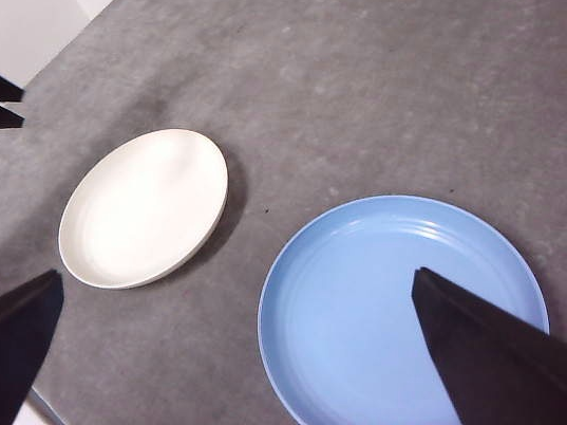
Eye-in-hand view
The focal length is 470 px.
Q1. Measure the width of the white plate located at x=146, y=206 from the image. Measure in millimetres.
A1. 197

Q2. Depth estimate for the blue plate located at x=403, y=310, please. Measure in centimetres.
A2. 36.2

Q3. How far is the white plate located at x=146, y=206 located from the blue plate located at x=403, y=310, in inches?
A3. 11.4

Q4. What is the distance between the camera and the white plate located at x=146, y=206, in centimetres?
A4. 52.9

